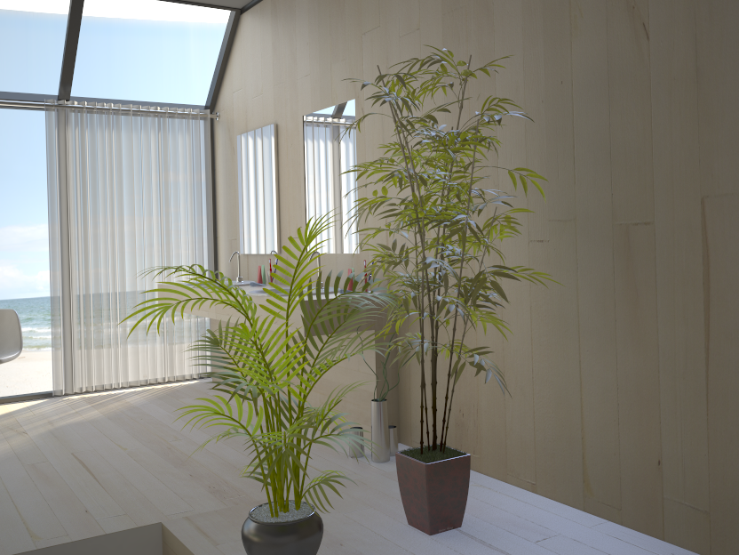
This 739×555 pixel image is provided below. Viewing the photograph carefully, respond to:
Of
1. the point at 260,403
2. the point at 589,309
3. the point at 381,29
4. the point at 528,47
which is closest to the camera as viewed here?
the point at 589,309

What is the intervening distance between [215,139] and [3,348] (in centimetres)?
218

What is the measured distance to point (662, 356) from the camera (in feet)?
8.77

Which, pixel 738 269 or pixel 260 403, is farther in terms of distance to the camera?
pixel 260 403

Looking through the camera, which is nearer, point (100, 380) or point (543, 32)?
point (543, 32)

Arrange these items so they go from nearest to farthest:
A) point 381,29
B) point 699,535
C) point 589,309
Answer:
point 699,535 < point 589,309 < point 381,29

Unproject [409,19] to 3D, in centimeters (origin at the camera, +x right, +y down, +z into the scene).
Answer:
(20, -128, 385)

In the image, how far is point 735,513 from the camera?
2475 millimetres

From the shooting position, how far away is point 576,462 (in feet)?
10.0

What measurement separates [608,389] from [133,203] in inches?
159

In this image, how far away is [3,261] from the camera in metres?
14.8

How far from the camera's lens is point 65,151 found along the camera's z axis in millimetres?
5571

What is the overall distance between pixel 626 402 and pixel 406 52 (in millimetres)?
2041

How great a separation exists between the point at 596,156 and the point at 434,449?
4.06 feet

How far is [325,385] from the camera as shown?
452 centimetres

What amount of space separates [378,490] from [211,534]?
2.47 ft

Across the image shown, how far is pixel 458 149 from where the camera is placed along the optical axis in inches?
103

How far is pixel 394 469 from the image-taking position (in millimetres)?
3669

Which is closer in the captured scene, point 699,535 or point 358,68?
point 699,535

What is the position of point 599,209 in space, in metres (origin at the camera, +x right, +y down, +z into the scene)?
(0.85, -0.25, 2.87)

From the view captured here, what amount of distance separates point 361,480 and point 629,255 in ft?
5.09

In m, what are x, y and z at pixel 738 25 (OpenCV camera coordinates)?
(1.13, -0.77, 2.35)

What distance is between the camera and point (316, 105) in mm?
4735
